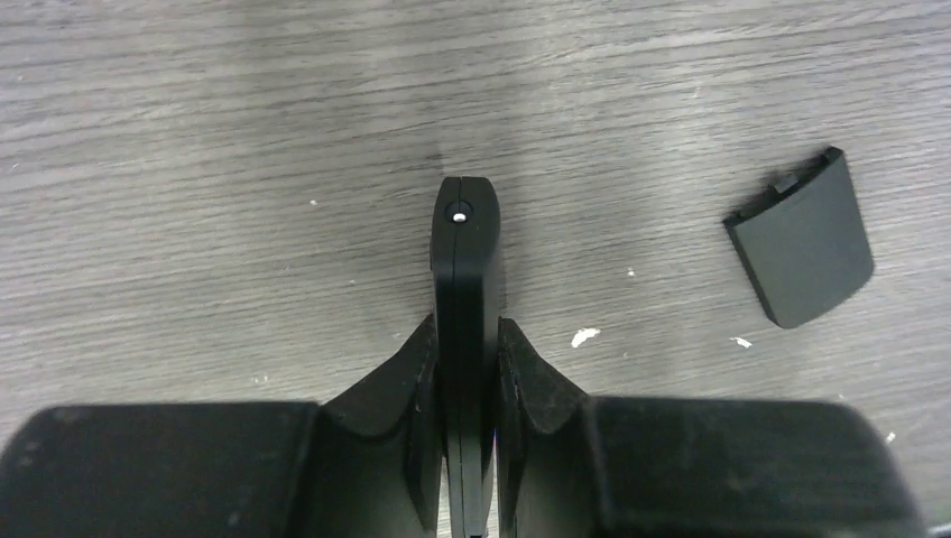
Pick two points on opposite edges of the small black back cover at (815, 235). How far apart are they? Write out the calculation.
Real span ~ 4.0 cm
Endpoints: (746, 268), (860, 215)
Span in the image = sqrt((860 - 746)**2 + (268 - 215)**2) = 126 px
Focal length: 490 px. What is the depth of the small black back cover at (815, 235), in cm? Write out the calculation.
Depth = focal length * real span / span in the image = 490 * 4.0 / 126 = 15.6 cm
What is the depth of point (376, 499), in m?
0.053
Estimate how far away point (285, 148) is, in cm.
11.9
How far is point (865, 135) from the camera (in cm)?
14.6
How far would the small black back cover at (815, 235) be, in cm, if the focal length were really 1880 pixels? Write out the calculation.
Depth = focal length * real span / span in the image = 1880 * 4.0 / 126 = 59.7 cm
